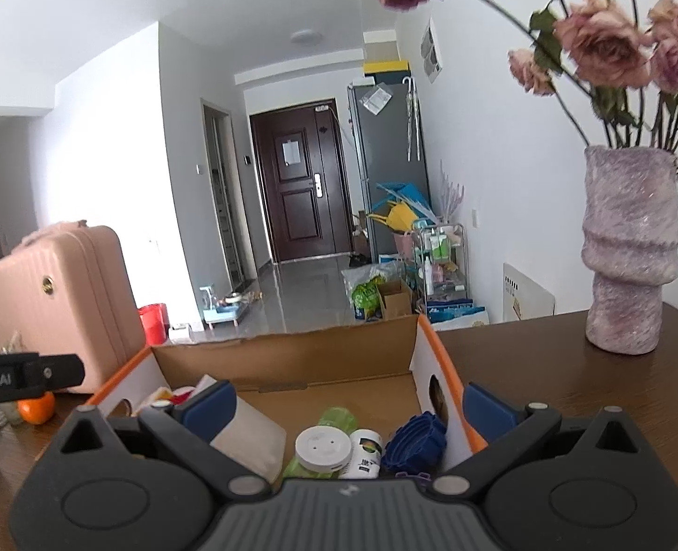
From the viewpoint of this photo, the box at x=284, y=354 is 1.2 feet away.
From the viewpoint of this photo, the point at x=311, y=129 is 14.1 feet away.
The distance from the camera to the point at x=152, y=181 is 7.9 feet.
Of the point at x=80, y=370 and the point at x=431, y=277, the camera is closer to the point at x=80, y=370.
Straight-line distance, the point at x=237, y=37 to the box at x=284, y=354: 12.0 feet.
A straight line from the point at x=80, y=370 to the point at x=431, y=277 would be 6.0 feet long.
